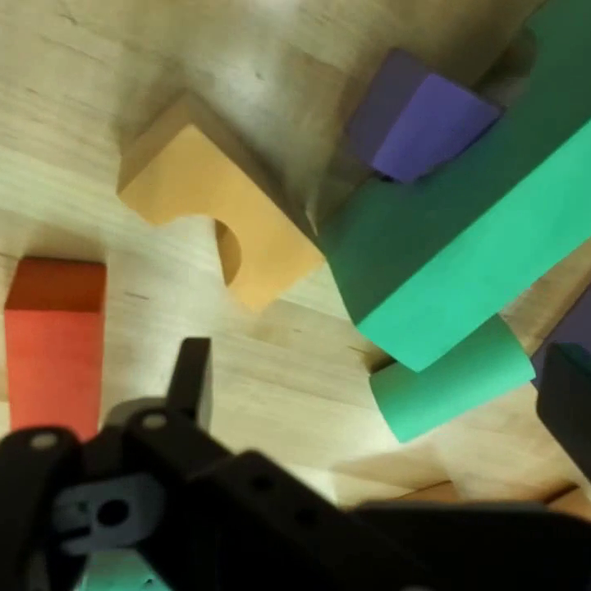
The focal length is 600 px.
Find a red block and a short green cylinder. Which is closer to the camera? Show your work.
Red block: pixel (53, 361), depth ≈ 24.2 cm
Short green cylinder: pixel (451, 378), depth ≈ 29.3 cm
Depths: 24.2 < 29.3
Closer to the camera: red block
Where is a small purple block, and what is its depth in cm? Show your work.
Location: (431, 122)
Opposite edges: (388, 179), (447, 79)
Size in pixels = √((447 − 388)² + (179 − 79)²) = 116 px
Physical size ≈ 3.8 cm
Depth = focal length × physical size ÷ size in pixels = 600 × 3.8 ÷ 116 = 19.7 cm
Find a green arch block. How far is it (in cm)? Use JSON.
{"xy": [522, 231], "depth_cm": 18.6}
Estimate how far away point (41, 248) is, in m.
0.254
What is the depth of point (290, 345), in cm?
30.7
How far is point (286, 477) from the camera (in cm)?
9.2
